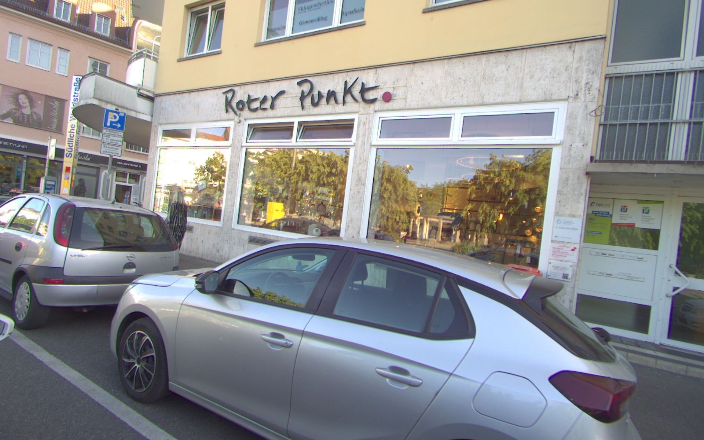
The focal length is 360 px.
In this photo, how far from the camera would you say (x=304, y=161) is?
16905 millimetres

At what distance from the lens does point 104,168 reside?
2458 centimetres

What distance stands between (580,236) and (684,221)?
5.36 feet

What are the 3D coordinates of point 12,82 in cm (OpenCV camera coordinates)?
(-2030, -842, 2151)

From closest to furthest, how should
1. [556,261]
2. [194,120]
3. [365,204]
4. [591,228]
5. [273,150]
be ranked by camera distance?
1. [556,261]
2. [591,228]
3. [365,204]
4. [273,150]
5. [194,120]

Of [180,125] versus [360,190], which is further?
[180,125]

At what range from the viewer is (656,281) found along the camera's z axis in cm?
542

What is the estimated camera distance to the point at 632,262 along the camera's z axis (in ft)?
18.3

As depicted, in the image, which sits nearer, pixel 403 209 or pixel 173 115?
pixel 173 115

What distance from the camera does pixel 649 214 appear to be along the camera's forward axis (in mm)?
5498

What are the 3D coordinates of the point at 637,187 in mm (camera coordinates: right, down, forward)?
(4399, -636, 5603)

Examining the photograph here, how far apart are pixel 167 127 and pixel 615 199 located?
10.9 m

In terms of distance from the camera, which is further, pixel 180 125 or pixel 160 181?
pixel 160 181

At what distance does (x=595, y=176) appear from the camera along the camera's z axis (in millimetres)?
5297

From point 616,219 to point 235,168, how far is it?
7849 millimetres

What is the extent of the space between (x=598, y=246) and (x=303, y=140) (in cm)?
587

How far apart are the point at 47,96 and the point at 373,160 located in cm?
2572

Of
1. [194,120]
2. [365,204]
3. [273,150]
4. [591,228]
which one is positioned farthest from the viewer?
[194,120]

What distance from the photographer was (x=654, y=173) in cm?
464

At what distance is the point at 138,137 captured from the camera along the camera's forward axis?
1383 centimetres

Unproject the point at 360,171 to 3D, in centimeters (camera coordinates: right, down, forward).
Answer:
(14, -111, 708)

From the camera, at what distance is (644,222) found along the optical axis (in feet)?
18.2

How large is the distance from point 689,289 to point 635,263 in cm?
69
